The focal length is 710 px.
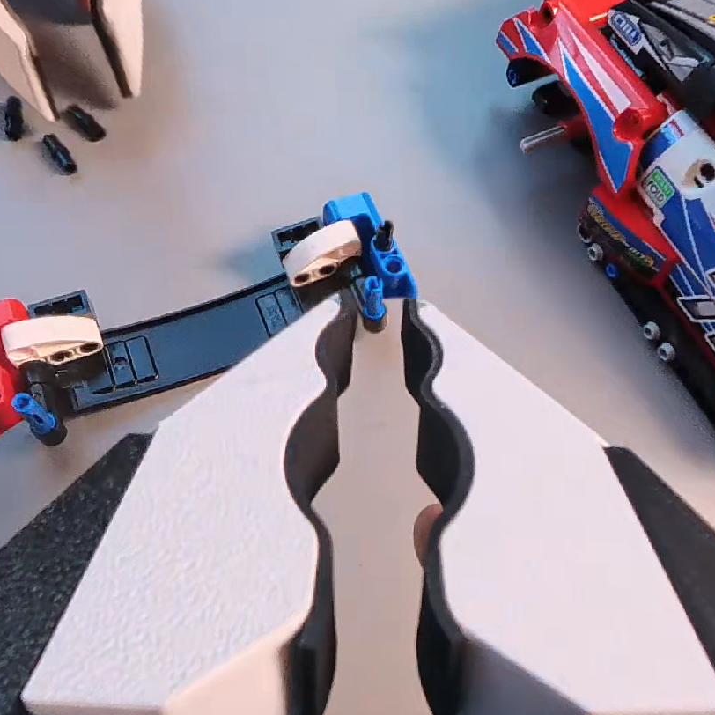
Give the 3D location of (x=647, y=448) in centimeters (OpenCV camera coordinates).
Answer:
(8.7, 2.8, 20.8)

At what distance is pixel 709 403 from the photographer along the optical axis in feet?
0.683

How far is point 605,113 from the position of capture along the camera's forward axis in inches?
8.19

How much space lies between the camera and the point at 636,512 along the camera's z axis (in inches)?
3.24

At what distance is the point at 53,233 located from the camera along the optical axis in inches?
9.40

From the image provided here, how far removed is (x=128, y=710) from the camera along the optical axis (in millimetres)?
64

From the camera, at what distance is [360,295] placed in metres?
0.217

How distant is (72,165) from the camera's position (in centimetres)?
24.6

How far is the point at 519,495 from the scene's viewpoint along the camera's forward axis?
0.280 ft

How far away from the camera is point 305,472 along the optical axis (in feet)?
0.316
